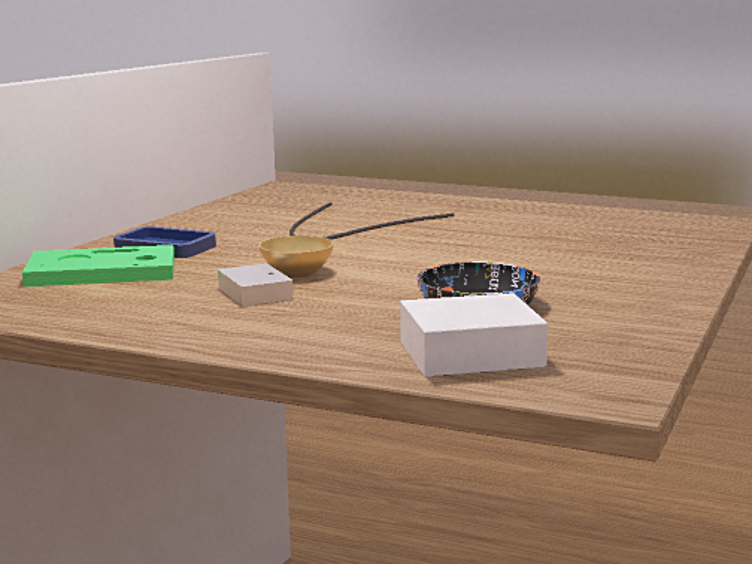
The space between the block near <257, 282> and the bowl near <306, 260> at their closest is 0.8 centimetres.
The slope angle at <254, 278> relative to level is 2°.
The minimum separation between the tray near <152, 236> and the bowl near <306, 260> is 12.2 centimetres.
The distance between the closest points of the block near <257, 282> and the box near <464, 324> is 19.3 centimetres.
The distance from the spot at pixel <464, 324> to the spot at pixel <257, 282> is 30.6 centimetres.
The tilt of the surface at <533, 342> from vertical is 0°.
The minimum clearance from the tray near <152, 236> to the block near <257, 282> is 15.6 centimetres.
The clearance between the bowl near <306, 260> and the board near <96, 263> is 10.4 centimetres.
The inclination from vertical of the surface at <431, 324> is 89°.
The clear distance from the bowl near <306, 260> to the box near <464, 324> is 24.6 centimetres.
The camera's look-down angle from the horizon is 15°.
